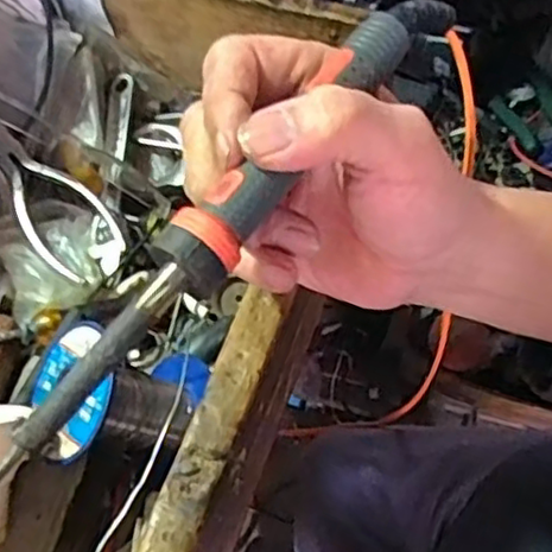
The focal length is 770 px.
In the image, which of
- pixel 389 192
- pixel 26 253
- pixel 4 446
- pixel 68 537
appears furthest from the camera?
pixel 26 253

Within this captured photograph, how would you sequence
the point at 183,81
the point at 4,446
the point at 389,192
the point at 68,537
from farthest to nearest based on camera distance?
1. the point at 183,81
2. the point at 68,537
3. the point at 4,446
4. the point at 389,192

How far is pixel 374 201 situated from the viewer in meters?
0.275

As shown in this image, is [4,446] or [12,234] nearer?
[4,446]

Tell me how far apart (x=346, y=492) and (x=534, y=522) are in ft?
0.416

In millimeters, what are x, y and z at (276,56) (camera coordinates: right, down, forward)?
(0, -79, 281)

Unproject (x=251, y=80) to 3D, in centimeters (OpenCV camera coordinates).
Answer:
(-0.9, -6.8, 27.2)

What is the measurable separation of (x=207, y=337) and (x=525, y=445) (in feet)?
0.755

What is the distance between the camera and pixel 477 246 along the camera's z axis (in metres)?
0.306

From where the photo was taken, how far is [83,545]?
14.20 inches

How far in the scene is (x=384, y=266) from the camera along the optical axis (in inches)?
12.01

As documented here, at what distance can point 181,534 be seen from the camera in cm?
27.8

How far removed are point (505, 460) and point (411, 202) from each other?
0.952 feet

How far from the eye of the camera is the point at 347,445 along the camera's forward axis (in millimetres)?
560

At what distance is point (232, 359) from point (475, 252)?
10.4 cm

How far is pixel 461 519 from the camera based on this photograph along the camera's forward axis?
49.5cm

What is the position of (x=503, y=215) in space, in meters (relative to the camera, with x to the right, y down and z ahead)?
(0.088, -0.023, 0.311)

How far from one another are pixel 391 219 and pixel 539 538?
281mm

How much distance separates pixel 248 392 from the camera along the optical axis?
30.8cm

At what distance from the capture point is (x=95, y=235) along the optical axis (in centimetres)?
44.8

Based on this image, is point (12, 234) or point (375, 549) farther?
point (375, 549)

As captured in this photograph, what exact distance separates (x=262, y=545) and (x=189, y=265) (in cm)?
76.5
